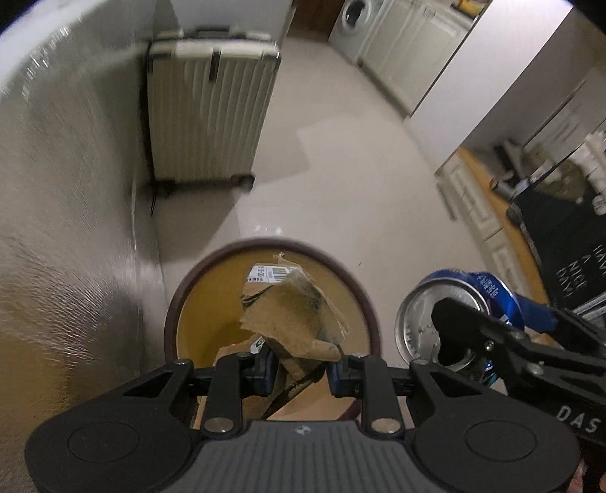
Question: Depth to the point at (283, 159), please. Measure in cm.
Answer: 111.7 cm

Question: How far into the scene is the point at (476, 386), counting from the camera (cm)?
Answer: 7.3 cm

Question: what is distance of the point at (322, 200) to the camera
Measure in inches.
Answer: 42.8 in

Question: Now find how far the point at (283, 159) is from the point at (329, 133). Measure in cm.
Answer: 36.0 cm

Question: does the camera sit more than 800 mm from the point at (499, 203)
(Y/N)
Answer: Y

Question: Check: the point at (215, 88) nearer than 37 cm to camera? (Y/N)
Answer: N

